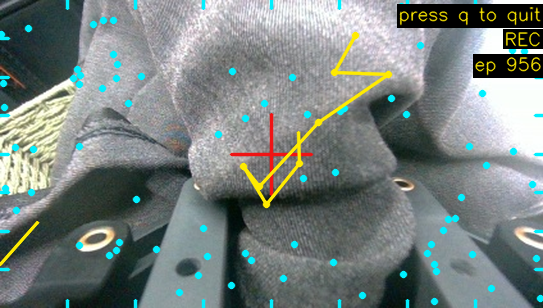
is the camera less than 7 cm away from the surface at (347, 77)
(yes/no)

Yes

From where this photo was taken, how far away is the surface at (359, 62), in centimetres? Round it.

6

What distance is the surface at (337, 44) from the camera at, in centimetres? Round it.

6

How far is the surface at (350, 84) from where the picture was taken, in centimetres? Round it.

6

